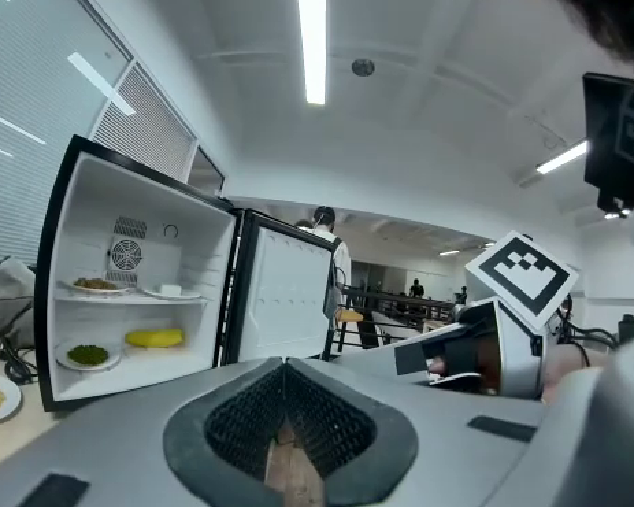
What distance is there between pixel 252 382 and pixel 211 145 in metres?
2.87

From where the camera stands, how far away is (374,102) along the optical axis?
2489 millimetres

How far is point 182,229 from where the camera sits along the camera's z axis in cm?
55.9

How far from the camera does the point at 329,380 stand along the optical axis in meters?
0.08

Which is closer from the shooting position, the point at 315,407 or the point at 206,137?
the point at 315,407

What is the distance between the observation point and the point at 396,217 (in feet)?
9.29

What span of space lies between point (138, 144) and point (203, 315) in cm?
166.1

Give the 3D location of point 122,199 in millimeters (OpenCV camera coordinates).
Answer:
(-470, -137, 363)

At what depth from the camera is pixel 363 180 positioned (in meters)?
2.84

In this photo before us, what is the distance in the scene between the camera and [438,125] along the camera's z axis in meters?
2.68

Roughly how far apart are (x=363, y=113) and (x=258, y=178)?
1.82 m

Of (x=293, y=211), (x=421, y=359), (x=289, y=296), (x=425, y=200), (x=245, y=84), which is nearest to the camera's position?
(x=421, y=359)

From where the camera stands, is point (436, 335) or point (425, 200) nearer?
point (436, 335)

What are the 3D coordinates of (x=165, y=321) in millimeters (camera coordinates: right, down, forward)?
(-458, 213, 510)

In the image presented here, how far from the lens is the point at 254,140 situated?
285.0cm

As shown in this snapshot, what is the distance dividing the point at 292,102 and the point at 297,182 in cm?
121.5

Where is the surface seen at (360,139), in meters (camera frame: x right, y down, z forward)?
(0.689, -1.681, 2.864)

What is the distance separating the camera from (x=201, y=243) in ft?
1.73

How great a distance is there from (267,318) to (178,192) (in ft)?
1.30

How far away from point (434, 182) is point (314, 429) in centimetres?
351.0

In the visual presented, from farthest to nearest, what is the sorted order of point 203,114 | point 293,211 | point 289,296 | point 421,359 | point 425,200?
1. point 293,211
2. point 425,200
3. point 203,114
4. point 289,296
5. point 421,359

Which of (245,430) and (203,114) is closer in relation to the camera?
(245,430)

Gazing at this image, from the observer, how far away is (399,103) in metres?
2.45
